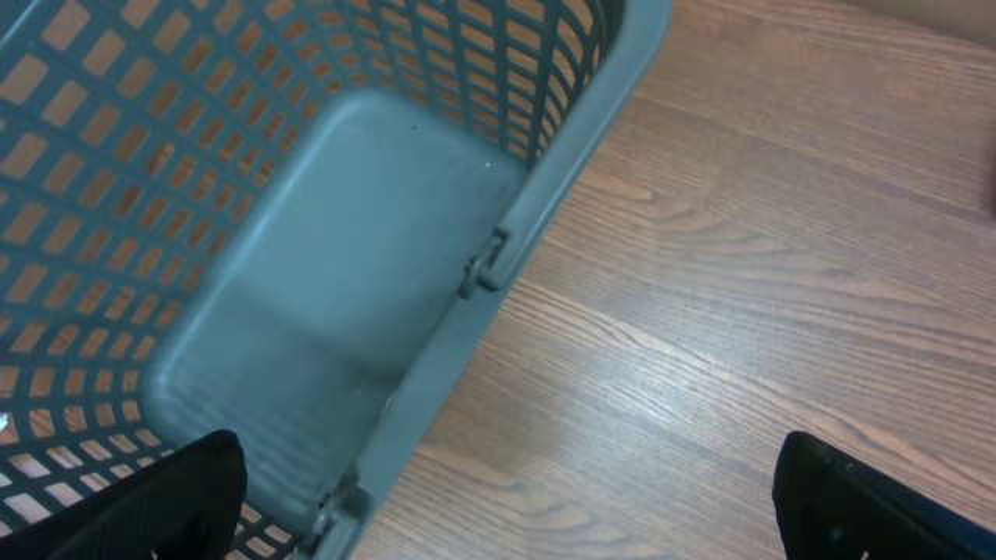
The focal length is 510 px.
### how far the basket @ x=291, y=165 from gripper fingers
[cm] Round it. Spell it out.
forty-four centimetres

